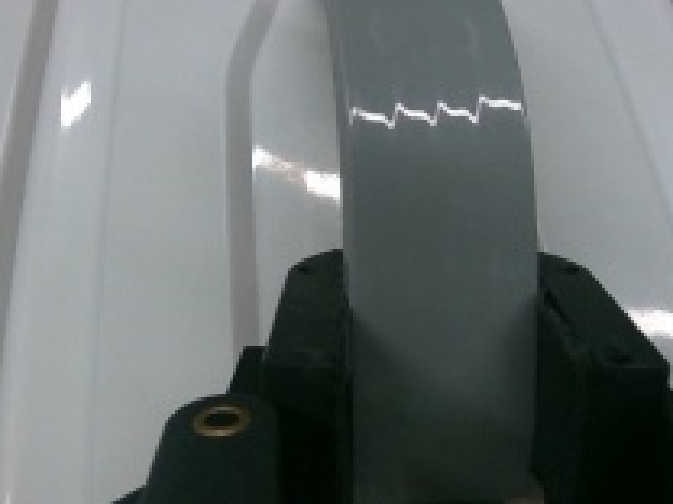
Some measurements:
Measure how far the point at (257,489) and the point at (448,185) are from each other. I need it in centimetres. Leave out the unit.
4.9
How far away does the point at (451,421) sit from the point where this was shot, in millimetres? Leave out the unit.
98
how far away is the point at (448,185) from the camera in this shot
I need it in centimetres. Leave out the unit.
9.5
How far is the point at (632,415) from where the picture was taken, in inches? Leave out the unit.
3.1
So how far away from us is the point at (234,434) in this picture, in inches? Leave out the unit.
2.9
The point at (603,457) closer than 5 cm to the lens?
No.
